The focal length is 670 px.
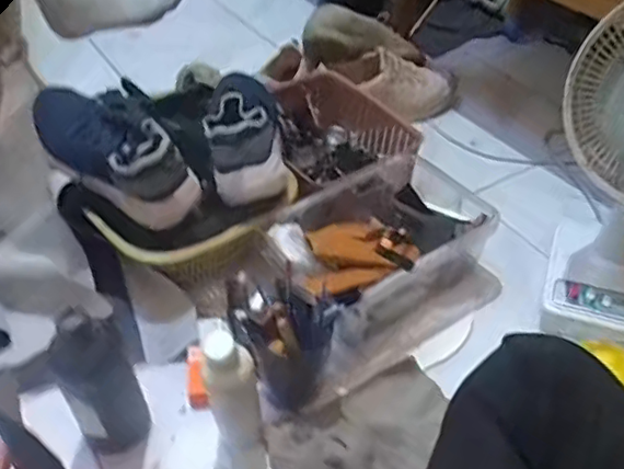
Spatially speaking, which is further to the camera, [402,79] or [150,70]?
[150,70]

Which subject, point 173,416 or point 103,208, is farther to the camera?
point 103,208

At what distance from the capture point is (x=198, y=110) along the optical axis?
0.95 meters

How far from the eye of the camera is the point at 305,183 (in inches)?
32.93

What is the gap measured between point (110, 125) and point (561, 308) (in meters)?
0.55

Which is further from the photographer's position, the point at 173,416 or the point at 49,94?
the point at 49,94

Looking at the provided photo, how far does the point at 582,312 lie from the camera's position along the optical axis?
28.98 inches

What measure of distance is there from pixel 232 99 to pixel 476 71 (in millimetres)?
521

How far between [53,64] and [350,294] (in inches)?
33.56

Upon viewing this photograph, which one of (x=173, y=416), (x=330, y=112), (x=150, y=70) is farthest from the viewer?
(x=150, y=70)

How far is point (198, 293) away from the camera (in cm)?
78.2

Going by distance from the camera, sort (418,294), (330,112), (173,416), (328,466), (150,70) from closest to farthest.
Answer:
(328,466) < (173,416) < (418,294) < (330,112) < (150,70)

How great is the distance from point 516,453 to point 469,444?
0.03 meters

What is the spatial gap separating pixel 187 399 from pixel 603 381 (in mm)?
409

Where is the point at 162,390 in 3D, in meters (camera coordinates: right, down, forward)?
(-0.162, 0.170, 0.723)

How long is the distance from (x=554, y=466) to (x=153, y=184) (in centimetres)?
46.5

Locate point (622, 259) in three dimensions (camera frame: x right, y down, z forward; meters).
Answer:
(0.363, 0.029, 0.778)

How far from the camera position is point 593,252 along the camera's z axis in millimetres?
780

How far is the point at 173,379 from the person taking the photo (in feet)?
2.39

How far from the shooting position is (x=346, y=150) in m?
0.94

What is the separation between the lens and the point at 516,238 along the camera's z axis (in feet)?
2.79

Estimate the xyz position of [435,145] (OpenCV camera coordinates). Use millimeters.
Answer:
(190, -138, 1029)

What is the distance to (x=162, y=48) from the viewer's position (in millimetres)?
1225
